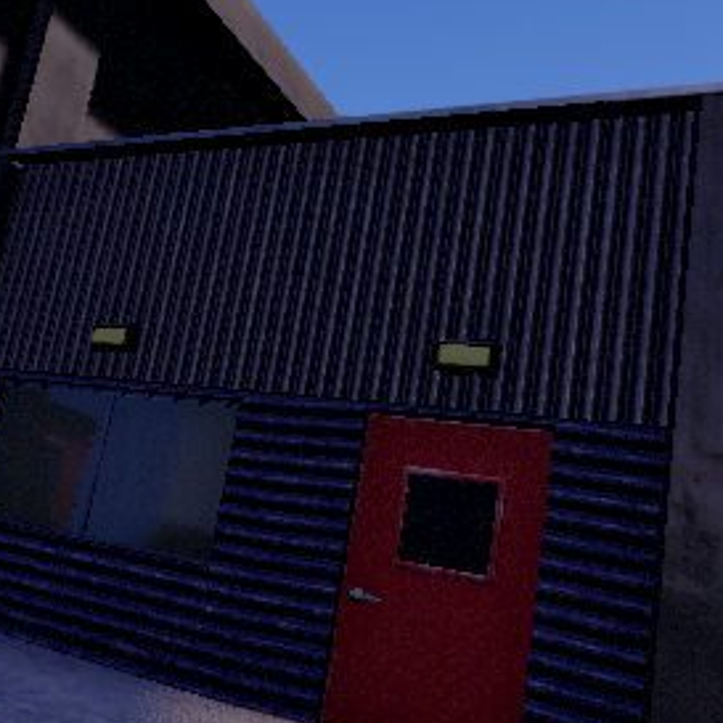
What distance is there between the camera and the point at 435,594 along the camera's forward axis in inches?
256

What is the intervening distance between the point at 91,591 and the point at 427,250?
4.29 meters

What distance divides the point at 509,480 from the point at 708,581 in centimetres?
149

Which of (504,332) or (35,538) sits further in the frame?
(35,538)

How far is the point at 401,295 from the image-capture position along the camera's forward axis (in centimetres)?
719

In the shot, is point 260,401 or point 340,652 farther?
point 260,401

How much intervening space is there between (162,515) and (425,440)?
2557 mm

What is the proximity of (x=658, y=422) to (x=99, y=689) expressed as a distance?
14.9ft

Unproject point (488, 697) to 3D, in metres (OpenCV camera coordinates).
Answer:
(0.87, 2.39, 6.18)

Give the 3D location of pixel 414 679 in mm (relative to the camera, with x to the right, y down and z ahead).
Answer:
(364, 2360, 6397)

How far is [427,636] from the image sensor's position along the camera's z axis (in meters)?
6.45

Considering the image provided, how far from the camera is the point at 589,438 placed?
6.32 meters

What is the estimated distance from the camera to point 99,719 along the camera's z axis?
5.39 meters

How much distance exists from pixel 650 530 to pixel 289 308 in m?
3.42

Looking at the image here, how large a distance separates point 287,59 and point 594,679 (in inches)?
440

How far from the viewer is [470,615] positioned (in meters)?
6.38

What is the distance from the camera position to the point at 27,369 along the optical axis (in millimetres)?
8568

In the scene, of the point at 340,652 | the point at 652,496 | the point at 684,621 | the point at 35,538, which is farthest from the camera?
the point at 35,538

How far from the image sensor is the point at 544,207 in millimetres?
6934

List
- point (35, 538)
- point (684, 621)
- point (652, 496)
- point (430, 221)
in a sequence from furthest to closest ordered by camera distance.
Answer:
point (35, 538) → point (430, 221) → point (652, 496) → point (684, 621)

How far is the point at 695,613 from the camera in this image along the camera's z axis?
5.60 metres

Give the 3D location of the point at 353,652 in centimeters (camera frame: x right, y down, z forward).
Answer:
(-9, 226, 661)
